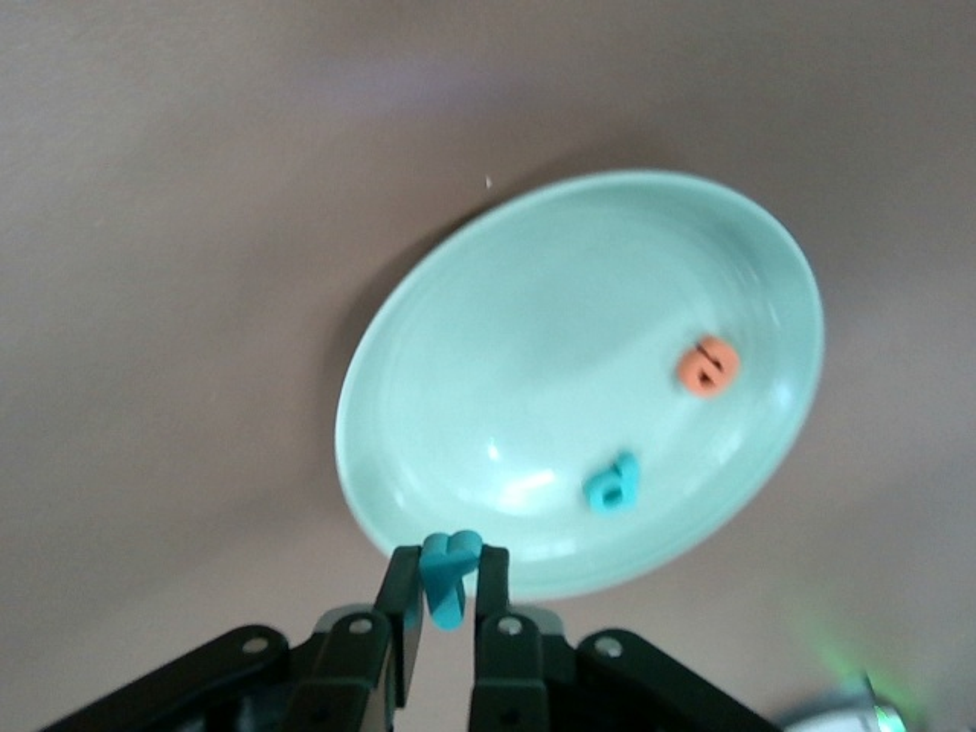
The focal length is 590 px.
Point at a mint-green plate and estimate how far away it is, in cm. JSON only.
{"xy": [513, 366], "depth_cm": 23.6}
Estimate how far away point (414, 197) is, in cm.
19.5
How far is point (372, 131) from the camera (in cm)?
18.2
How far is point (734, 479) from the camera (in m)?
0.28
